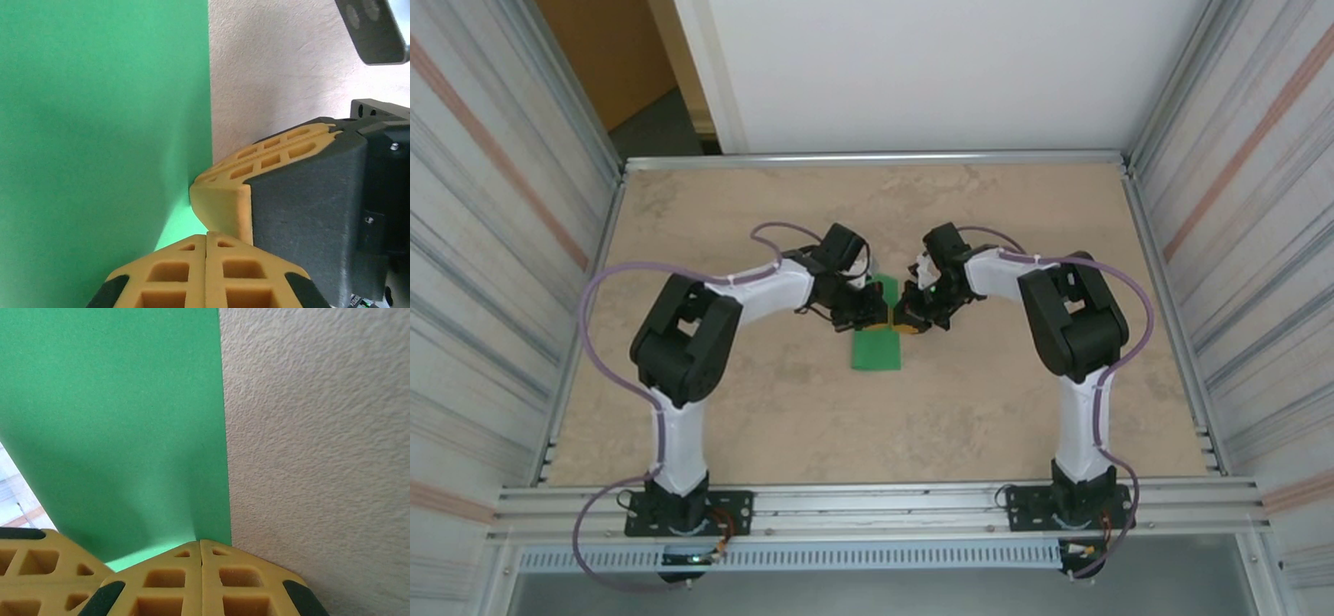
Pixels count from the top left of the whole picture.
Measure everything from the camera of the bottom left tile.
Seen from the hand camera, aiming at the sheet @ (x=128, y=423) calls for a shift up.
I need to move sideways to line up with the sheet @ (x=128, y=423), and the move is 23 mm left.
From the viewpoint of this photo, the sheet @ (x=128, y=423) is 73 mm away.
